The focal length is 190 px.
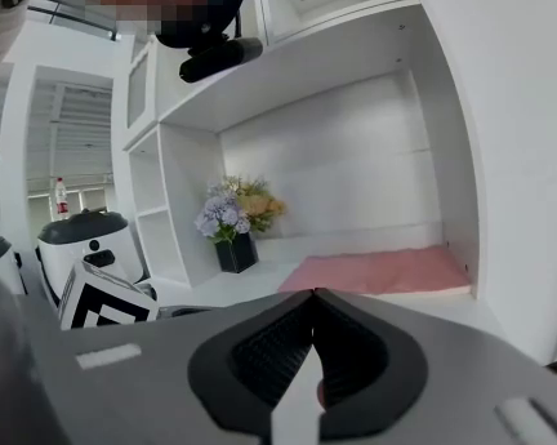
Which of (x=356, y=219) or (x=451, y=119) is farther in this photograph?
(x=356, y=219)

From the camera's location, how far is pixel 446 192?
308 millimetres

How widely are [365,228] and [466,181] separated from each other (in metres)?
0.308

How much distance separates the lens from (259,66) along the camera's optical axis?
34.2 centimetres

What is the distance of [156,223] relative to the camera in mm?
746

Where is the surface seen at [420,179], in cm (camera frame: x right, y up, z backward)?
(35.3, 10.1, -39.6)

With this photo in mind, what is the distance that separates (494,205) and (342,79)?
0.516 m

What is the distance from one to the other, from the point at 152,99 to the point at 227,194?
377mm

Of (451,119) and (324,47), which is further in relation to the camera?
(324,47)

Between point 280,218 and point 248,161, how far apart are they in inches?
8.86

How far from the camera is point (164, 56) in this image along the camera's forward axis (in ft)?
1.601

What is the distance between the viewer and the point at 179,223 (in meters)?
0.585

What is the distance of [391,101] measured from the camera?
38.4 centimetres

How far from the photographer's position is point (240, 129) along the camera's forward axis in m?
0.646

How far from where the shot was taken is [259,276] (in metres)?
0.568

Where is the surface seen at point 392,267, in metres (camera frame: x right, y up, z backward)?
(0.245, -0.106, -0.380)

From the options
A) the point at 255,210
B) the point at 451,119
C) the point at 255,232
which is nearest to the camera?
the point at 451,119

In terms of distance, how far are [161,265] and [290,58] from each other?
0.822 meters

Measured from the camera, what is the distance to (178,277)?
652mm

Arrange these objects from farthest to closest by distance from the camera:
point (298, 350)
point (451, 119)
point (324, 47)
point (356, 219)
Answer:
point (356, 219)
point (324, 47)
point (451, 119)
point (298, 350)

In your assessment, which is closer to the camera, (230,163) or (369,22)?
(369,22)

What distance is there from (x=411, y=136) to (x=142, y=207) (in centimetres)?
92.8

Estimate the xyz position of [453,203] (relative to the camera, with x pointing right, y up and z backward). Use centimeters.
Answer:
(33.0, 2.8, -27.9)
